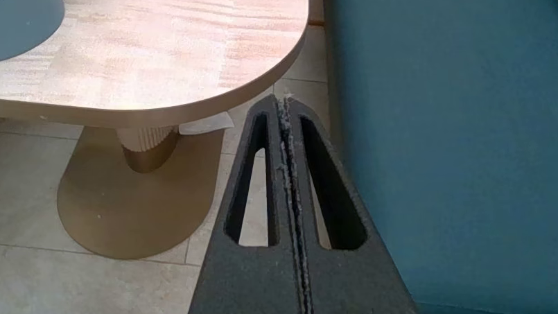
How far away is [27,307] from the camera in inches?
35.19

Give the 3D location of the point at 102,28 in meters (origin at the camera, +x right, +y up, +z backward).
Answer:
(-0.149, 0.108, -0.353)

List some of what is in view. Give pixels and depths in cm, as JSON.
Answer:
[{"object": "bench seat", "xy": [473, 109], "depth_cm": 74.8}, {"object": "tabletop", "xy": [182, 48], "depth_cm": 34.5}]

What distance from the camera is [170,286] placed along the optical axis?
958 mm

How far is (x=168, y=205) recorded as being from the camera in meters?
1.059

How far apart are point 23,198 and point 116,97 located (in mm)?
904

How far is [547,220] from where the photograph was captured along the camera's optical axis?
0.632 m

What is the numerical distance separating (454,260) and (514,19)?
584 mm

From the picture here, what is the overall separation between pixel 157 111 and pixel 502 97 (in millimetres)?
658

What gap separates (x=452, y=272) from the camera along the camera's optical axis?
22.63 inches

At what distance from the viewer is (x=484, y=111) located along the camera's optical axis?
74.8 cm

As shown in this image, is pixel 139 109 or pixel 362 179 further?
pixel 362 179

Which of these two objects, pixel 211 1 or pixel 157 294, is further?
pixel 157 294

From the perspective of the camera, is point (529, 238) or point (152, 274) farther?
point (152, 274)

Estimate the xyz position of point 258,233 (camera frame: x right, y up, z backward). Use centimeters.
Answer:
(-5.6, -18.2, -107.6)

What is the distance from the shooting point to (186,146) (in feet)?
3.825

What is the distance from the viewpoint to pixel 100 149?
1.138m

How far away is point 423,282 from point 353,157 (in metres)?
0.207
